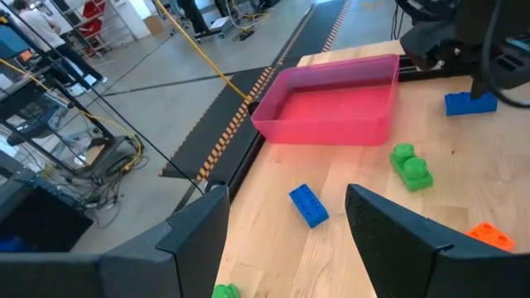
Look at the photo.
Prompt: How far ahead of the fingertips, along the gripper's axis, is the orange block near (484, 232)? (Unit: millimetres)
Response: 139

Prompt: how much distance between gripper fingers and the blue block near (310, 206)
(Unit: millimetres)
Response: 293

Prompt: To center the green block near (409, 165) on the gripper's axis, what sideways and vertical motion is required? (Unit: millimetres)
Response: right 178 / down 82

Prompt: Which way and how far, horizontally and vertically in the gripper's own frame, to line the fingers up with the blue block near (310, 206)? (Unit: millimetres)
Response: right 52 / down 154

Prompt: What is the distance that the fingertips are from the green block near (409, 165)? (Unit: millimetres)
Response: 303

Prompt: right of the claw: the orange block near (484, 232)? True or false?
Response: true

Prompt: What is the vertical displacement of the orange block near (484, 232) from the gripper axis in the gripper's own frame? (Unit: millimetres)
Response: down 121

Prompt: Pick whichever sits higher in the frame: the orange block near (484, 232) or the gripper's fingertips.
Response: the gripper's fingertips

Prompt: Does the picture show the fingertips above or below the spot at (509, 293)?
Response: above

